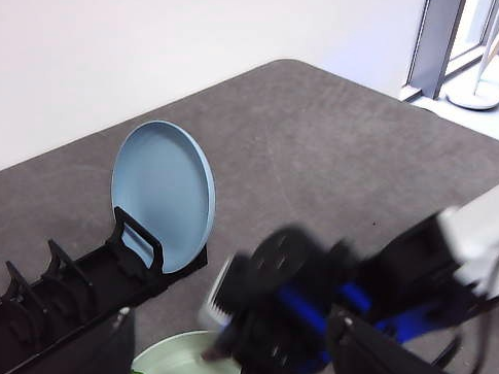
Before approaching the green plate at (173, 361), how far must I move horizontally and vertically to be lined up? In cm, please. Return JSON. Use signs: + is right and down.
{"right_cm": -6.8, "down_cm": 26.1}
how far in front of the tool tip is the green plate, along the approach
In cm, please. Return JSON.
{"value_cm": 33.8}
